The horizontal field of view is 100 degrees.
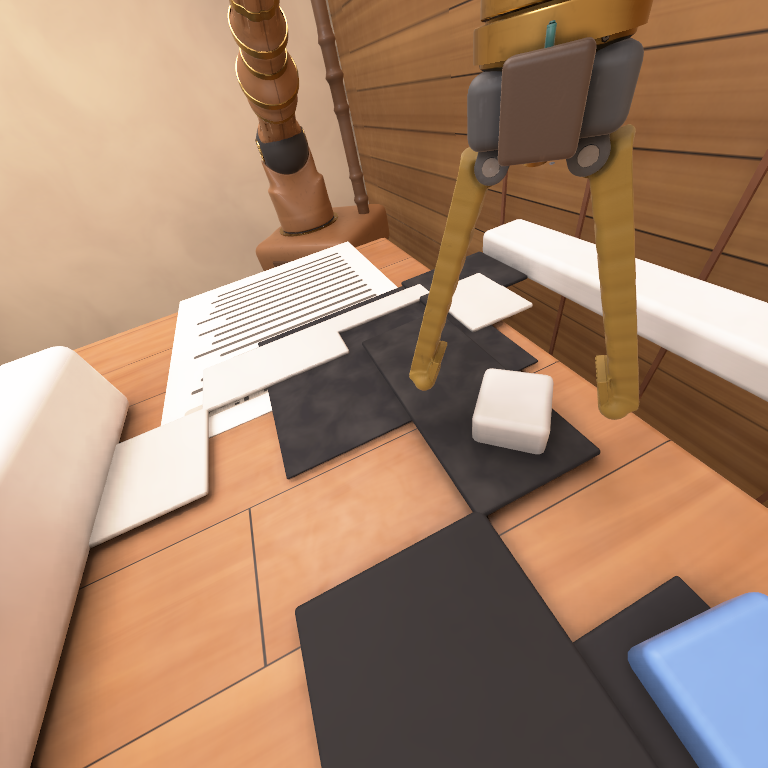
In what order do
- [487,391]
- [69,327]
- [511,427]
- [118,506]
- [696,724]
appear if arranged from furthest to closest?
[69,327], [118,506], [487,391], [511,427], [696,724]

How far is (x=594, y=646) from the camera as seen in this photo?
0.705 feet

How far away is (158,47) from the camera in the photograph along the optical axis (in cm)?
140.5

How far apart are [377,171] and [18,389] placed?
190.9cm

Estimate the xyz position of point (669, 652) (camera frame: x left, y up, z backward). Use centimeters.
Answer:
(-16.4, -15.4, -18.3)

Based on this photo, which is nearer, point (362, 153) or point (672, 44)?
point (672, 44)

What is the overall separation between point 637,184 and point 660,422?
1.849ft

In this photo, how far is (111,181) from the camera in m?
1.598

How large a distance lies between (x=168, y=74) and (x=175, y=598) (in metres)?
2.149

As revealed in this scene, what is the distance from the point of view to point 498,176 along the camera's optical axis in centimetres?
17.3

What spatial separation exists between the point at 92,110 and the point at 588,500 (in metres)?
2.318

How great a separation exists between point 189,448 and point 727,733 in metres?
0.495

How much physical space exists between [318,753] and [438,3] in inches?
60.23

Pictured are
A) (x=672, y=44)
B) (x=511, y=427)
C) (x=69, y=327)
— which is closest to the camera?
(x=511, y=427)

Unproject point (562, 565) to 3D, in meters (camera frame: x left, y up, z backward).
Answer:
(-0.143, -0.145, -0.255)

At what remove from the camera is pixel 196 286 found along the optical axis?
2.029m

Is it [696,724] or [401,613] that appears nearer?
[696,724]

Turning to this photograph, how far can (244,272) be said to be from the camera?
208.9 cm

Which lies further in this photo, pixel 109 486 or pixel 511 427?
pixel 109 486

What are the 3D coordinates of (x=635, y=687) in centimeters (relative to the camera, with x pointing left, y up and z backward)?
(-15.7, -18.9, -19.9)

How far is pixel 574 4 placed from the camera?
11.5cm

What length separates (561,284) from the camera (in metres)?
0.485

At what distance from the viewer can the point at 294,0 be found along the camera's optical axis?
1476 millimetres
